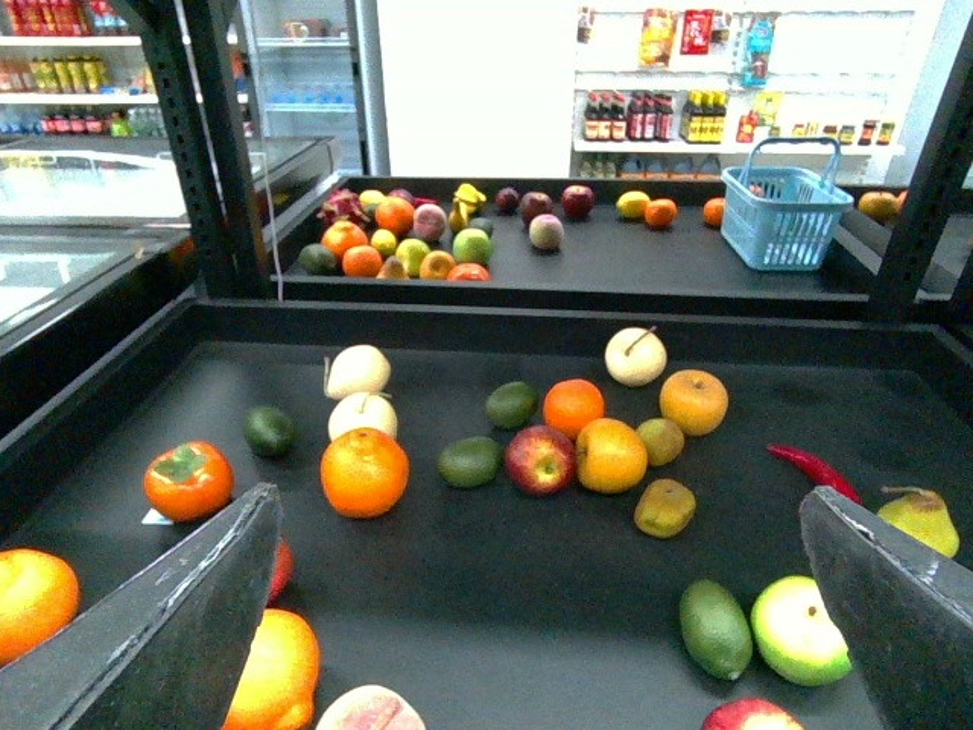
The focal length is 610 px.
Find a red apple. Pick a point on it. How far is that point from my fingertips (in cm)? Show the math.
Where the fingertips would meet: at (534, 508), depth ≈ 10.0 cm
Red apple: at (538, 457), depth ≈ 68.9 cm
Forward = object depth − fingertip depth = 68.9 − 10.0 = 58.9 cm
Right of the fingertips ≈ 5.1 cm
Down from the fingertips ≈ 7.3 cm
Straight-line distance = √(forward² + right² + down²) = √(58.9² + 5.1² + 7.3²) = 59.6 cm
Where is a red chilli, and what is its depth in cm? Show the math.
Location: (815, 467)
Edge pixels: (779, 444), (862, 502)
Apparent span = √((862 − 779)² + (502 − 444)²) = 101 px
True span ≈ 11.5 cm
Depth = focal length × true span ÷ apparent span = 610 × 11.5 ÷ 101 = 69.5 cm
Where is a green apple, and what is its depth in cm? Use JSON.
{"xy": [798, 639], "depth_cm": 49.5}
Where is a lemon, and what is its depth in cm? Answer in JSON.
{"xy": [633, 201], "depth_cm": 180.6}
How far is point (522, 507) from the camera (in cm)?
69.7
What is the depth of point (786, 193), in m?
1.625
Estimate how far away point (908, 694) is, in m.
0.079
